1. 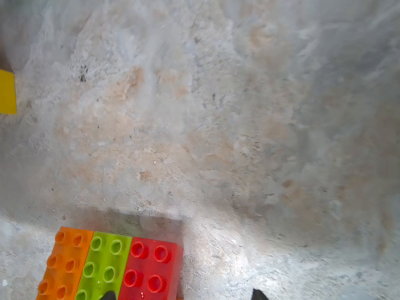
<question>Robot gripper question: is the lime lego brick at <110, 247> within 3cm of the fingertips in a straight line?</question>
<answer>nope</answer>
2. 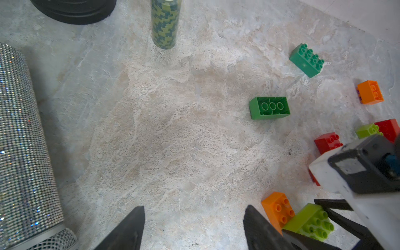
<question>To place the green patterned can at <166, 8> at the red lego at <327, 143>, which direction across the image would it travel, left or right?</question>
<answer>right</answer>
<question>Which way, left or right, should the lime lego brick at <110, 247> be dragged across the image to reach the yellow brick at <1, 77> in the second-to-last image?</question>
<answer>left</answer>
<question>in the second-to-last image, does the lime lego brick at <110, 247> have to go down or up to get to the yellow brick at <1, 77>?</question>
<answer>up</answer>
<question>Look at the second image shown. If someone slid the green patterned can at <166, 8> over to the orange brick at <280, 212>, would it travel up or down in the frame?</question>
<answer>down</answer>
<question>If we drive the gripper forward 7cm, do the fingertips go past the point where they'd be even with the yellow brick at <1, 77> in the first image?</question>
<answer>nope</answer>
